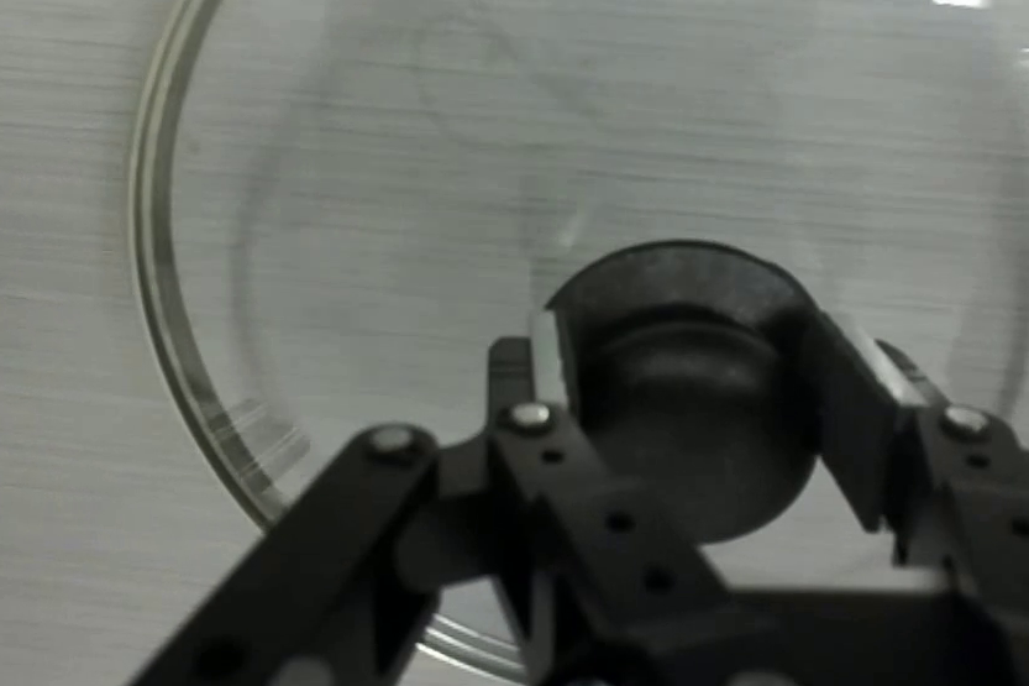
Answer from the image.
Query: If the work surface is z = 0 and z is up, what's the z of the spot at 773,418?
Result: 3.9 inches
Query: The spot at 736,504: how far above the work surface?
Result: 4.0 inches
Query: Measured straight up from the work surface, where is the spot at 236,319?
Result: 0.0 inches
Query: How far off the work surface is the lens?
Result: 9.4 inches
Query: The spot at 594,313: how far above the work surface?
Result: 3.3 inches
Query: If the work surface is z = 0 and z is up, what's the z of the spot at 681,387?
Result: 3.9 inches
